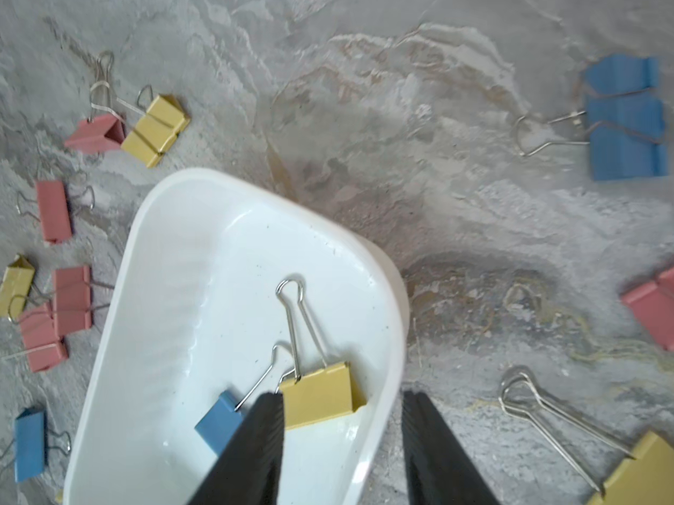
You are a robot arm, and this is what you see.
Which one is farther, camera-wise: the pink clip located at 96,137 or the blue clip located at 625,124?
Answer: The pink clip is farther.
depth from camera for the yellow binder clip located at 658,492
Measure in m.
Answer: 0.152 m from the camera.
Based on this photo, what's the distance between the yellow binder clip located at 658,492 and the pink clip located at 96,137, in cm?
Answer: They're about 40.8 cm apart.
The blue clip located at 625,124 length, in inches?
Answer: 2.1 in end to end.
